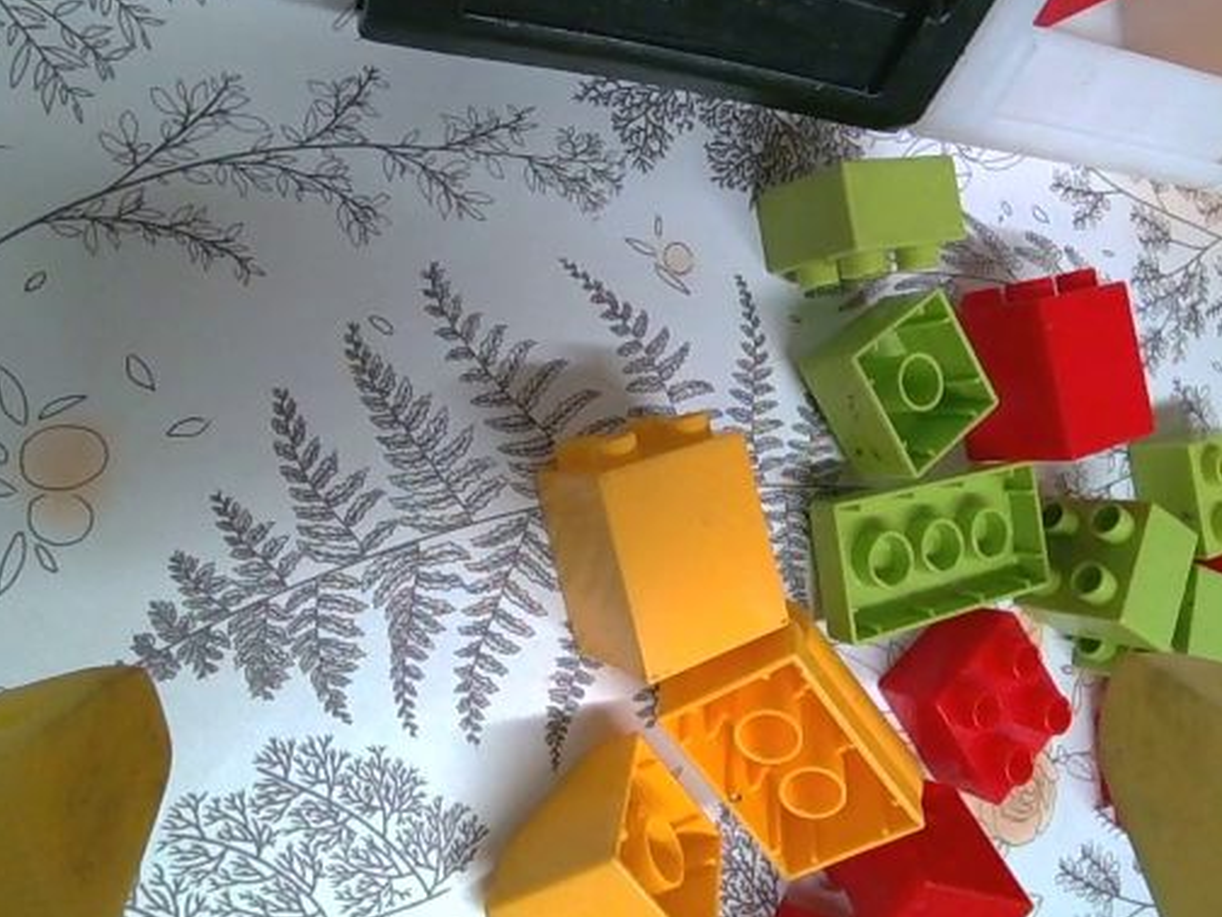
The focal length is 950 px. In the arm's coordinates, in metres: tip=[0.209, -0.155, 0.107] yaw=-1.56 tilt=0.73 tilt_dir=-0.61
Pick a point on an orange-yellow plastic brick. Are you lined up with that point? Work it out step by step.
Orange-yellow plastic brick: at (667, 573)
Going straight down, the gripper lands at: (396, 600)
Error right in the image ≈ 0.041 m
Error up in the image ≈ 0.006 m
Image right, in the arm's axes = (cos(yaw), sin(yaw)) = (cos(-1.56), sin(-1.56)) = (0.011, -1.000)
Image up, in the arm's axes = (-sin(yaw), cos(yaw)) = (1.000, 0.011)
Move = error right * image right + error up * image up = 0.041 * (0.011, -1.000) + 0.006 * (1.000, 0.011) = (0.006, -0.041) m
Goal = tip + move = (0.209, -0.155) + (0.006, -0.041) = (0.215, -0.196) m
Length of the move = sqrt(0.006^2 + (-0.041)^2) = 0.041 m
Lined up (within 0.02 m)? 0.041 >= 0.02, so no
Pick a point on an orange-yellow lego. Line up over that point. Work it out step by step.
Orange-yellow lego: at (614, 855)
Going straight down, the gripper lands at: (396, 600)
Error right in the image ≈ 0.031 m
Error up in the image ≈ -0.041 m
Image right, in the arm's axes = (cos(yaw), sin(yaw)) = (cos(-1.56), sin(-1.56)) = (0.011, -1.000)
Image up, in the arm's axes = (-sin(yaw), cos(yaw)) = (1.000, 0.011)
Move = error right * image right + error up * image up = 0.031 * (0.011, -1.000) + (-0.041) * (1.000, 0.011) = (-0.041, -0.031) m
Goal = tip + move = (0.209, -0.155) + (-0.041, -0.031) = (0.168, -0.186) m
Length of the move = sqrt((-0.041)^2 + (-0.031)^2) = 0.051 m
Lined up already (within 0.02 m)? 0.051 >= 0.02, so no
